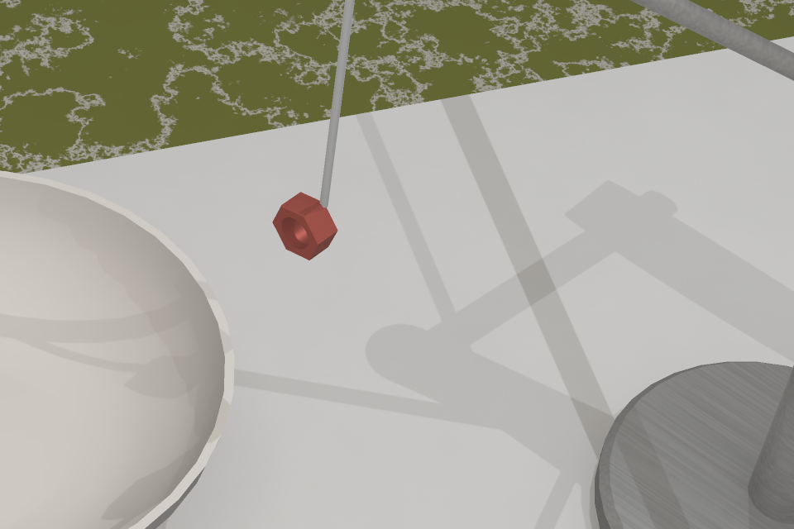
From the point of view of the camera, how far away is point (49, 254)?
0.688 meters

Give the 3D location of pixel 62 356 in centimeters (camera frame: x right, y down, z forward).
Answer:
(-11.2, 3.1, 68.1)

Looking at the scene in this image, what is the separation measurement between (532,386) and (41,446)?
170 mm

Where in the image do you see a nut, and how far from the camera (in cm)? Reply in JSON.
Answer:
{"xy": [304, 226], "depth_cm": 58.3}

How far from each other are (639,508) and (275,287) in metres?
0.157

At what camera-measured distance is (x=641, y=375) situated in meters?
0.715

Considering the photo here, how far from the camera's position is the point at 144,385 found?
66.6cm

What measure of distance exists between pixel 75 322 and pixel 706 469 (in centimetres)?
21.7

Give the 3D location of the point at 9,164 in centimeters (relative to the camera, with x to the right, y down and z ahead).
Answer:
(-31.9, -8.2, 166.7)

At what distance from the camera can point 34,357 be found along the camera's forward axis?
68.2 centimetres

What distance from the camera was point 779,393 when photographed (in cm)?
69.8

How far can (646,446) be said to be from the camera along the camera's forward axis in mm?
674

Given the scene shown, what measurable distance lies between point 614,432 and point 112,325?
172 mm

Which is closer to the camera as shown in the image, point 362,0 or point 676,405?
point 676,405

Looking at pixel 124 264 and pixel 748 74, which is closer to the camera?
pixel 124 264

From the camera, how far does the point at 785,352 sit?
0.732m

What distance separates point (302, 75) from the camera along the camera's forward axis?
1790 millimetres

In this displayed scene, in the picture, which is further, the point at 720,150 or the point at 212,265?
the point at 720,150
